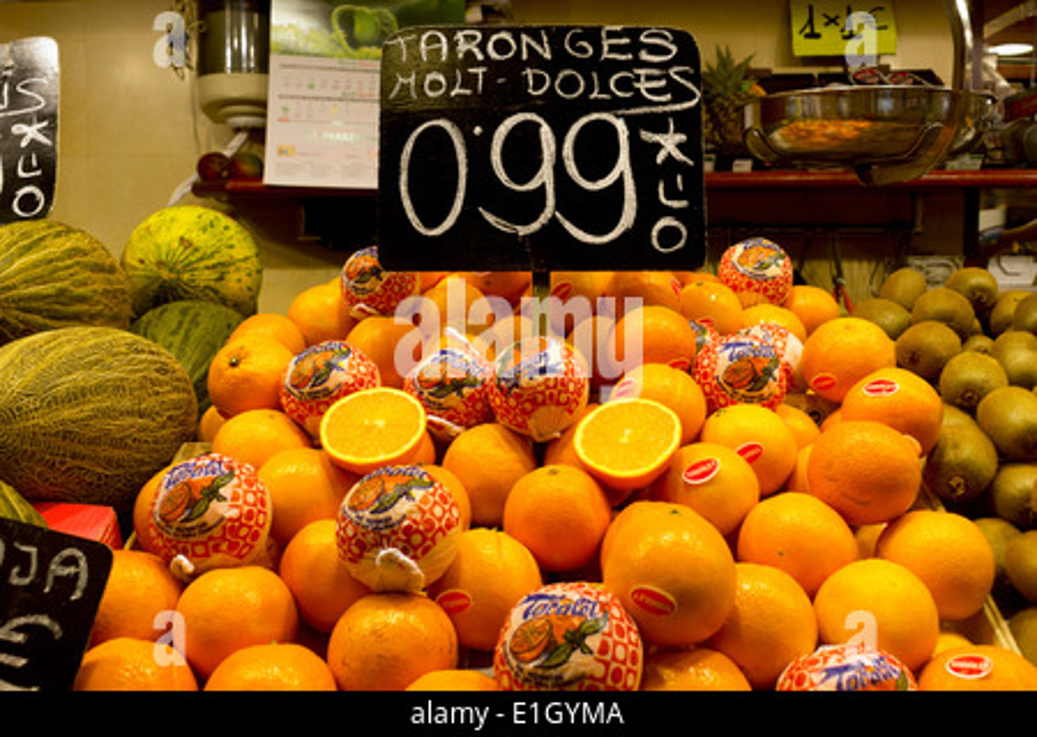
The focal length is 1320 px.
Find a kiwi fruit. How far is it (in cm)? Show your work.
Pixel: (998, 546)
Endpoints: (994, 517), (1003, 597)
Apparent span = √((1003 - 994)² + (597 - 517)²) = 81 px
Real span ≈ 6.2 cm
Depth = focal length · real span / apparent span = 1320 · 6.2 / 81 = 101.0 cm
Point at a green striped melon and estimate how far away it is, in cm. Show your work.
Pixel: (192, 261)
Endpoints: (123, 252), (261, 268)
Apparent span = √((261 - 123)² + (268 - 252)²) = 139 px
Real span ≈ 13.3 cm
Depth = focal length · real span / apparent span = 1320 · 13.3 / 139 = 126.3 cm
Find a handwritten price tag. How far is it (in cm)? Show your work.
Pixel: (540, 148)
Endpoints: (381, 148), (701, 150)
Apparent span = √((701 - 381)² + (150 - 148)²) = 320 px
Real span ≈ 21.5 cm
Depth = focal length · real span / apparent span = 1320 · 21.5 / 320 = 88.7 cm
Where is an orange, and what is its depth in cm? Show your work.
Pixel: (669, 572)
Endpoints: (627, 507), (708, 636)
Apparent span = √((708 - 627)² + (636 - 507)²) = 152 px
Real span ≈ 8.2 cm
Depth = focal length · real span / apparent span = 1320 · 8.2 / 152 = 71.2 cm
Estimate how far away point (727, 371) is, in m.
0.890
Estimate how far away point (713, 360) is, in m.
0.899
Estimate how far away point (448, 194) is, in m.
0.883
